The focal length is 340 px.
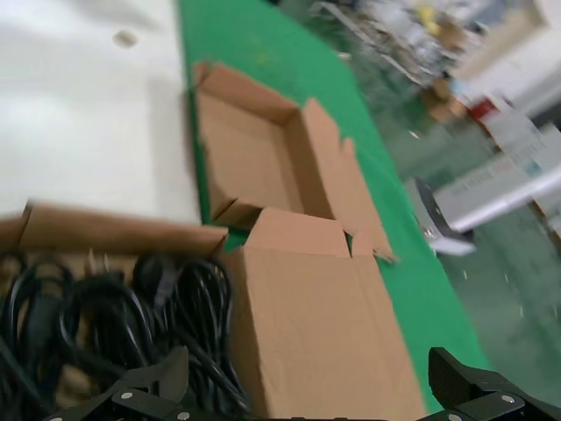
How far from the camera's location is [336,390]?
35.0 cm

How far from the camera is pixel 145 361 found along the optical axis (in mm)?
237

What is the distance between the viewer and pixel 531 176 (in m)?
2.103

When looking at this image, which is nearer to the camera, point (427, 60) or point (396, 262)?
point (396, 262)

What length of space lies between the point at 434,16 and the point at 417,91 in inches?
41.87

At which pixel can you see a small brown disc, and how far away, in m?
(125,37), 0.494 m

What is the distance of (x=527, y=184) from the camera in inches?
83.19

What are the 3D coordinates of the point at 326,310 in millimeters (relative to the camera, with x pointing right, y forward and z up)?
(51, 397, -114)

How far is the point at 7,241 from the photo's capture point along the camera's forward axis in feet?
0.830

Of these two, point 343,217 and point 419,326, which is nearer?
point 343,217

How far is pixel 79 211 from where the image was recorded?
0.266m

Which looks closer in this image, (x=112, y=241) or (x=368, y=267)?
(x=112, y=241)

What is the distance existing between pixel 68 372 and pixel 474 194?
2.555m

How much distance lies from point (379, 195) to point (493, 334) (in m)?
2.683

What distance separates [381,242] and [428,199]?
1.957m

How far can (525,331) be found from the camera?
125.15 inches

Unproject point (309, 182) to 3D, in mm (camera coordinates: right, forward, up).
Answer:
(44, 559, 48)

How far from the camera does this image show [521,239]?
467.6 cm

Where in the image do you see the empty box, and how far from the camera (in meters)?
(237,158), 0.511 meters
